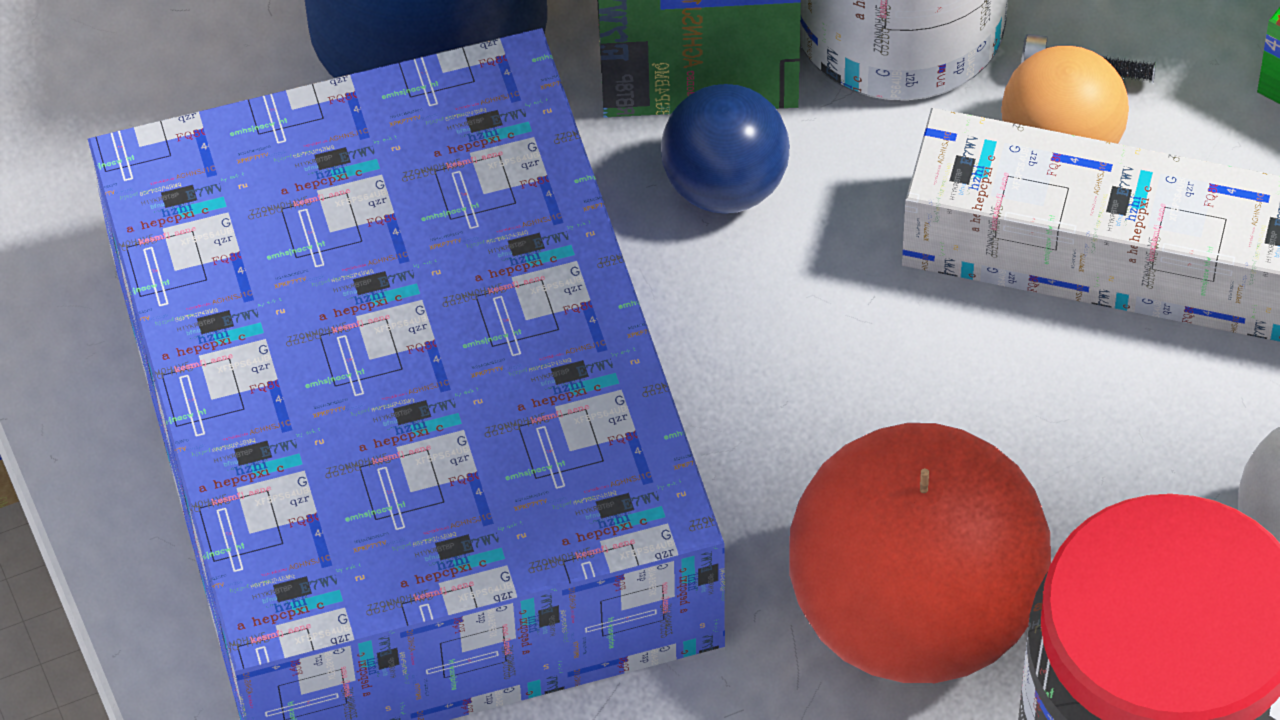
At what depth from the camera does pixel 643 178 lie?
1.503m

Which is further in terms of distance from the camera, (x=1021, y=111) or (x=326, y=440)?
(x=1021, y=111)

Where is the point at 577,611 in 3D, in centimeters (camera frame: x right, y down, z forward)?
(-1.9, 7.7, 135.6)

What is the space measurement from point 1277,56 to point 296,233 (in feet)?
1.122

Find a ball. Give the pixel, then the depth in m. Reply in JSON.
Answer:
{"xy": [725, 148], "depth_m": 1.460}

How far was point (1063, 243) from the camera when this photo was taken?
4.743ft

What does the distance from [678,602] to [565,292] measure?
0.351ft

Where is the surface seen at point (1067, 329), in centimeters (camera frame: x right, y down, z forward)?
(14.2, -1.0, 146.6)

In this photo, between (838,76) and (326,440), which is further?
(838,76)

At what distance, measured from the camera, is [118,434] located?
145.0cm

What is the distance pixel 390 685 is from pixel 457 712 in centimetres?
3.4

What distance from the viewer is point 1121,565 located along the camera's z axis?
1.252 m

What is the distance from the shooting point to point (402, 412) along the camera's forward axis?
1374 mm

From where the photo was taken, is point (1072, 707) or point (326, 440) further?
point (326, 440)

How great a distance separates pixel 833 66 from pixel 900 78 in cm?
2.4

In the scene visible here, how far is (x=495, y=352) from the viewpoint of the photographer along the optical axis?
4.547 feet

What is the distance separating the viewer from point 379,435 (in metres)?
1.370

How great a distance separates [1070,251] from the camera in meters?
1.448
